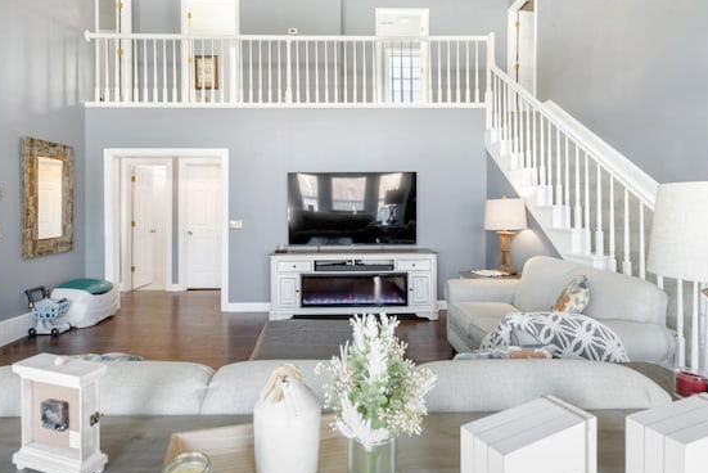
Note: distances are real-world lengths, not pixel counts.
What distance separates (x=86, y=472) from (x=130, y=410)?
334mm

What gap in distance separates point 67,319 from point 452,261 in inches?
177

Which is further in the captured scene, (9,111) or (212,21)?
(212,21)

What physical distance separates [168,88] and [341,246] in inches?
142

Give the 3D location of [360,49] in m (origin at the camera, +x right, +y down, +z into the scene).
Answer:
(0.09, -2.79, 6.81)

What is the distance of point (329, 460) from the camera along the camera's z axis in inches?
38.3

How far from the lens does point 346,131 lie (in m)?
5.79

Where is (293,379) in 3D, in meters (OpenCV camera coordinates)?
(-0.11, 0.27, 0.86)

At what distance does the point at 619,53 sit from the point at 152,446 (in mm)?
5065

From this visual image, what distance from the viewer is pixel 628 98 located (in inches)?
170

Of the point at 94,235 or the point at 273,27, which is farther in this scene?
the point at 273,27

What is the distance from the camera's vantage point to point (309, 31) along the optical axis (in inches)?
267

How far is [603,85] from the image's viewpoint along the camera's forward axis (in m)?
4.74

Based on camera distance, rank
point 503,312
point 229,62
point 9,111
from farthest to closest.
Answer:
point 229,62, point 9,111, point 503,312

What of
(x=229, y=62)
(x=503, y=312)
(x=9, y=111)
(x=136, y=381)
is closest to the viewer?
(x=136, y=381)

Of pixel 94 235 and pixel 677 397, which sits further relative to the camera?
pixel 94 235

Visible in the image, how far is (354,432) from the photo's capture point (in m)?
0.78

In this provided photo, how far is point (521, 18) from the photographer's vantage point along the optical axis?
6.93 meters

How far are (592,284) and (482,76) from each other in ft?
15.7

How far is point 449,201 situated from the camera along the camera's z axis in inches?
234

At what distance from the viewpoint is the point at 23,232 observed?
4398 millimetres

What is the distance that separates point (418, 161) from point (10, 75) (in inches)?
174

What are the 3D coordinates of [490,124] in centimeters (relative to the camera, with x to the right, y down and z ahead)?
(168, -140, 574)
